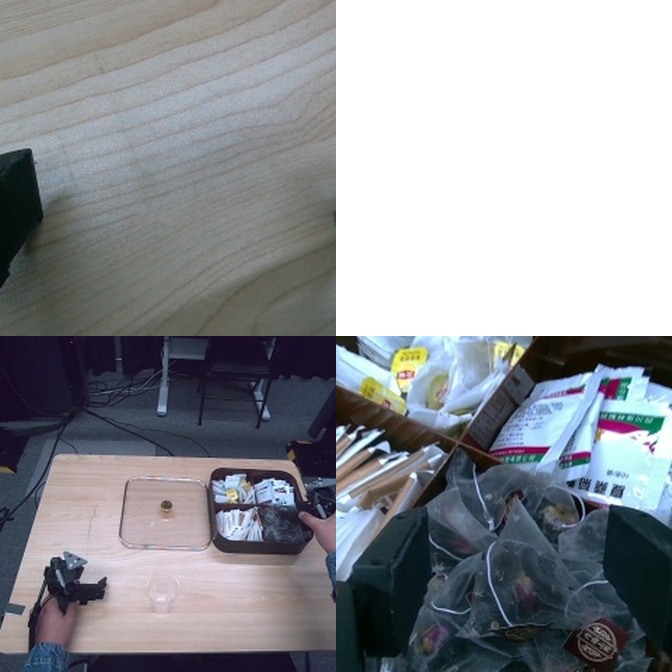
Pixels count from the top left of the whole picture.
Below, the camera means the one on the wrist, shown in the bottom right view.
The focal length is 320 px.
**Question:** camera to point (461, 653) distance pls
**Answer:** Maybe 13.1 centimeters.

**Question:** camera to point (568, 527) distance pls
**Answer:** Maybe 14.7 centimeters.

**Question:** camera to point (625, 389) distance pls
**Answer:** Maybe 19.4 centimeters.

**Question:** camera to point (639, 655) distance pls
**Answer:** Maybe 12.6 centimeters.

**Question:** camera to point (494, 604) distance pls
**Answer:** Maybe 12.9 centimeters.

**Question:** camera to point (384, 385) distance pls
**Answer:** Maybe 19.7 centimeters.

